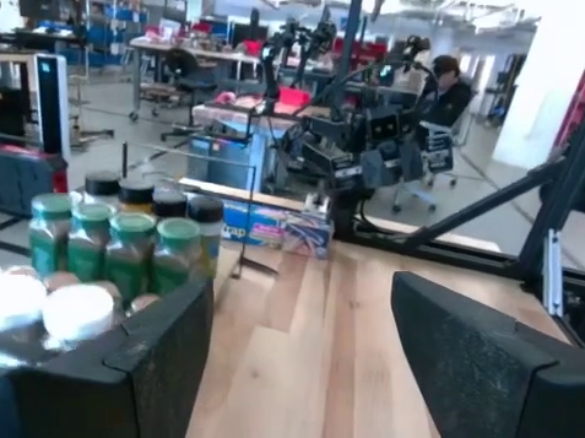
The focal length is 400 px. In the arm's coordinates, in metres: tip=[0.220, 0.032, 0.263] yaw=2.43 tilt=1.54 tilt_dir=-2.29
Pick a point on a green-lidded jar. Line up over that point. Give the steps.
Green-lidded jar: pixel (133, 225)
Where the gripper would land: below the picture
Offset right in the picture ≈ -0.130 m
Offset up in the picture ≈ 0.271 m
Picture right, in the arm's axes = (cos(yaw), sin(yaw)) = (cos(2.43), sin(2.43)) = (-0.757, 0.653)
Picture up, in the arm's axes = (-sin(yaw), cos(yaw)) = (-0.653, -0.757)
Move = offset right × picture right + offset up × picture up = -0.130 × (-0.757, 0.653) + 0.271 × (-0.653, -0.757) = (-0.079, -0.290) m
Target = tip + move = (0.220, 0.032) + (-0.079, -0.290) = (0.141, -0.258) m
Length of the move = √((-0.079)² + (-0.290)²) = 0.301 m
Lined up already (within 0.02 m)? 0.301 ≥ 0.02, so no
